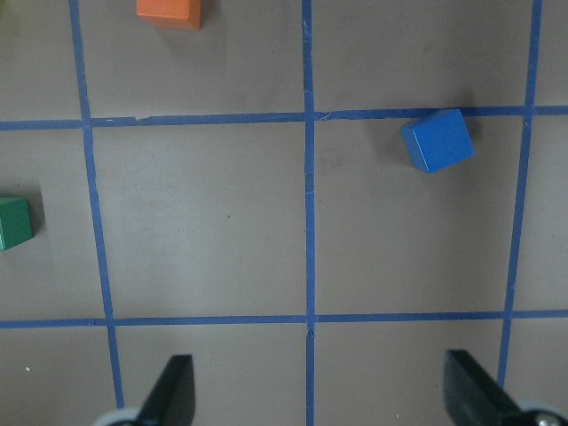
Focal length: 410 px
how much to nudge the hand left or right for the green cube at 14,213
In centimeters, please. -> 31.1 cm left
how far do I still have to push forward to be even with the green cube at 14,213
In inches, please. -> Approx. 11.6 in
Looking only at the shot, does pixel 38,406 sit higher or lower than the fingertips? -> Lower
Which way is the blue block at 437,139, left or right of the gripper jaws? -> Right
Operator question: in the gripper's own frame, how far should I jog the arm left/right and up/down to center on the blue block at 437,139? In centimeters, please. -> 13.5 cm right, then 10.2 cm up
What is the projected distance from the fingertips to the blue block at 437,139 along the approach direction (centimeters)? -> Approx. 25.5 cm
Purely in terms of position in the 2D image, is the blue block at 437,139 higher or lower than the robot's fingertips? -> Higher
